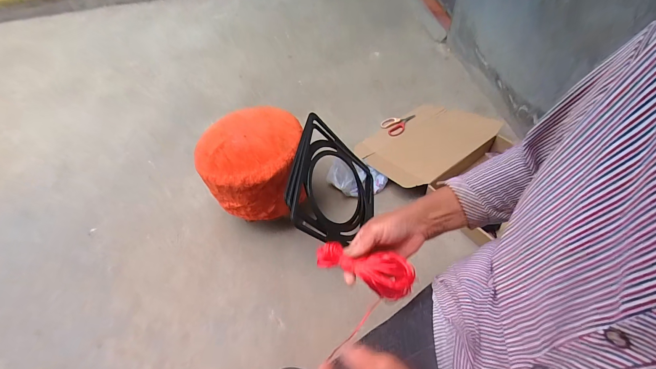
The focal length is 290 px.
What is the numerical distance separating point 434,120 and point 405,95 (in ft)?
0.872

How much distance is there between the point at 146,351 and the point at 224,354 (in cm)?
19.3

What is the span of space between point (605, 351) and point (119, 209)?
1.242 metres

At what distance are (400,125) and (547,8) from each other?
515mm

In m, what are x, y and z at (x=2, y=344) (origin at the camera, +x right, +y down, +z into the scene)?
(-0.869, 0.426, 0.777)

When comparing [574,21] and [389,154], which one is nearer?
[574,21]

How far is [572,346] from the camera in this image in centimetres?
25.2

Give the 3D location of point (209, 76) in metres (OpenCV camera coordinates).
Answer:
(-0.545, -0.499, 1.346)

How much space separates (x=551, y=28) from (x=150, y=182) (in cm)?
135.6

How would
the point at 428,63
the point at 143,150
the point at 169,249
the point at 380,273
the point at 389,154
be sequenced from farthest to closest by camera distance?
the point at 428,63 → the point at 143,150 → the point at 389,154 → the point at 169,249 → the point at 380,273

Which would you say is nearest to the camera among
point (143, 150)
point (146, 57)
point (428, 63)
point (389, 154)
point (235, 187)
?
point (235, 187)

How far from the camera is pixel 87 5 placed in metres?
1.959

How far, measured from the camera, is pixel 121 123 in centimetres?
127.9

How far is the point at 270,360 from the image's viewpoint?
2.363 feet

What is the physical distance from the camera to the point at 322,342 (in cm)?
74.2

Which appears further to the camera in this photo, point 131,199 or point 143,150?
point 143,150

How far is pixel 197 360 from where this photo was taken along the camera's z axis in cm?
72.6

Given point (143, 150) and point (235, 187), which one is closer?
point (235, 187)

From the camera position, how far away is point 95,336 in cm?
79.4

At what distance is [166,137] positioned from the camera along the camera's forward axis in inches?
46.81

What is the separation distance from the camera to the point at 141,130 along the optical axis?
122.8cm

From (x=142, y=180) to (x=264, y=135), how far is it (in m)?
0.614

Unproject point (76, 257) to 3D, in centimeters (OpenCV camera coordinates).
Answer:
(-79.7, 23.2, 92.4)
